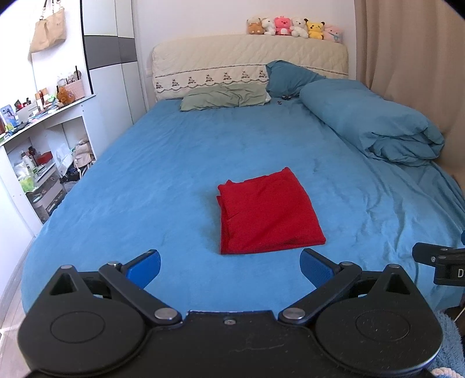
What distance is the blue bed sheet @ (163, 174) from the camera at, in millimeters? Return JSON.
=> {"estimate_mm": 713}
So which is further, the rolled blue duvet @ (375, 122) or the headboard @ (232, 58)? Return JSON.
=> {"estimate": "headboard"}
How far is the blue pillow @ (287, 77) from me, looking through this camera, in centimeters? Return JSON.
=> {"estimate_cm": 150}
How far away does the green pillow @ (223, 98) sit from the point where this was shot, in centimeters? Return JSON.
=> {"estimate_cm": 140}
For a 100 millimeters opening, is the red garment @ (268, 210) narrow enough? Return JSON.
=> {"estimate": false}
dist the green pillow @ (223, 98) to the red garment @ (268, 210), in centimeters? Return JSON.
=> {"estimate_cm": 117}
